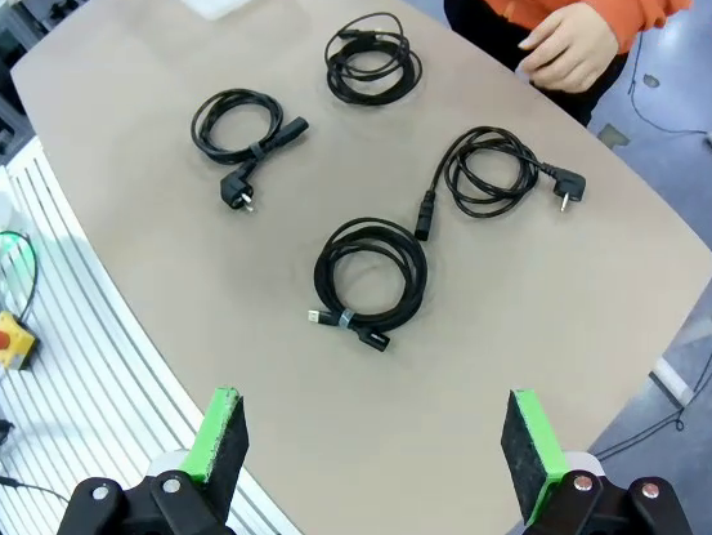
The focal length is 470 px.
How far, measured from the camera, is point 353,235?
53.1cm

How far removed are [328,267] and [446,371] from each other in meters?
0.172

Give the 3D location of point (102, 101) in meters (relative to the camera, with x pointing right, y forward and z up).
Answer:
(-0.425, 0.677, 0.280)

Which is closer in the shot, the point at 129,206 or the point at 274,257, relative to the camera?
the point at 274,257

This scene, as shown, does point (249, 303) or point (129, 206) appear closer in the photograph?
point (249, 303)

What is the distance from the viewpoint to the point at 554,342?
48.8cm

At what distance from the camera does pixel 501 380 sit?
0.481 metres

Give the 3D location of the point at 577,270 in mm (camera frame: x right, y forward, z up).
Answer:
(259, 510, -2)

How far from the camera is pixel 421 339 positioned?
504mm

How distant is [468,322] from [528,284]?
0.085m

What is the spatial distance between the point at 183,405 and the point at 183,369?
0.537ft

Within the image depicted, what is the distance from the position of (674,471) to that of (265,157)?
1.474 m

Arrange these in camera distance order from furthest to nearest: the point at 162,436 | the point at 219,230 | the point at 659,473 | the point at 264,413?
the point at 659,473 > the point at 162,436 > the point at 219,230 > the point at 264,413

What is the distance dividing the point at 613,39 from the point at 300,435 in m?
0.571

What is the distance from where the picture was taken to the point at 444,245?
53.5 centimetres

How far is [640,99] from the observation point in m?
1.569

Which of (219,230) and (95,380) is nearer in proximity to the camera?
(219,230)

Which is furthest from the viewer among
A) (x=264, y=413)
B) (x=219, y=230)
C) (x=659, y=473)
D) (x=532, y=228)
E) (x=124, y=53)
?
(x=659, y=473)

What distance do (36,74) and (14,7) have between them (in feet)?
3.900

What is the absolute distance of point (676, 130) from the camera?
4.949 ft

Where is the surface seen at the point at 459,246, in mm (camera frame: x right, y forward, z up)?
(118, 534, 24)

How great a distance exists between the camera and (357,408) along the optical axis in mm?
488

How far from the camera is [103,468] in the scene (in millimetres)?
629
